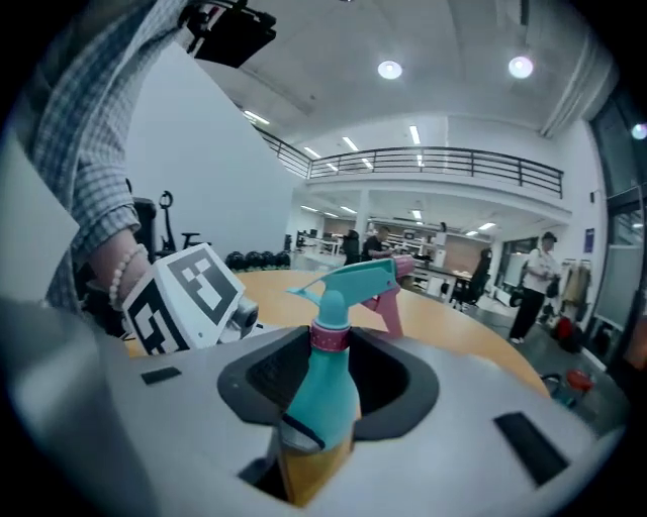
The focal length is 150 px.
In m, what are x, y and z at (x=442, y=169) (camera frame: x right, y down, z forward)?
(2.732, -2.026, 2.828)

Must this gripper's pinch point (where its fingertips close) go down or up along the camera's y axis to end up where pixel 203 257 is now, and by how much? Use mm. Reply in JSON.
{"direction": "up", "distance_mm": 50}

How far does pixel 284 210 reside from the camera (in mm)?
3084

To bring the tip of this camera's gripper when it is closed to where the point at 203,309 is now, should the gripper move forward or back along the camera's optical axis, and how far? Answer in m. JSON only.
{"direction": "back", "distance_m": 0.029}

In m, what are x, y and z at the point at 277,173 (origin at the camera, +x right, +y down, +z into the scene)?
(-0.974, -1.592, 2.702)

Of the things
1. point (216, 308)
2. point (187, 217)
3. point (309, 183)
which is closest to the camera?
point (216, 308)

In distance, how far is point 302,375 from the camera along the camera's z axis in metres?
0.095

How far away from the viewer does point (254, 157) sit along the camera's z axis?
2161 millimetres

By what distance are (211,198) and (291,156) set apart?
3322 millimetres

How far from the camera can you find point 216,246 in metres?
1.976

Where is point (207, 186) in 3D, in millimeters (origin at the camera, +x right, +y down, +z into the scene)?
(-1621, -924, 1653)

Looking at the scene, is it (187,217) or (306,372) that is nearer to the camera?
(306,372)

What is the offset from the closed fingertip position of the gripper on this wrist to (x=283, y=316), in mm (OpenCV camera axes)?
(-98, 98, 238)

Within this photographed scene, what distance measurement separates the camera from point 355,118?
2846 millimetres

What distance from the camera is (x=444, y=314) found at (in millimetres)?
475

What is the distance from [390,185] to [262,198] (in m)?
2.866

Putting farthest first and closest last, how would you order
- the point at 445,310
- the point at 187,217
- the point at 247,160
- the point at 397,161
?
the point at 397,161, the point at 247,160, the point at 187,217, the point at 445,310

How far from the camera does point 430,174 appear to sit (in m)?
2.717

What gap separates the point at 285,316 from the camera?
13.62 inches

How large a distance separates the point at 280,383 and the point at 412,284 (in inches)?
160.59

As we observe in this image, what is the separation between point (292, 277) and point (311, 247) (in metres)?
4.125

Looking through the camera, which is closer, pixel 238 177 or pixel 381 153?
pixel 238 177

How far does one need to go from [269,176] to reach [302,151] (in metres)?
2.569

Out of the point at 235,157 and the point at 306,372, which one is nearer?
the point at 306,372

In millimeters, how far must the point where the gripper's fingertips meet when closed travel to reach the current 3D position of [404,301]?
588

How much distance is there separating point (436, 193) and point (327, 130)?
311.4 centimetres

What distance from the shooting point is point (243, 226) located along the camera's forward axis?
91.44 inches
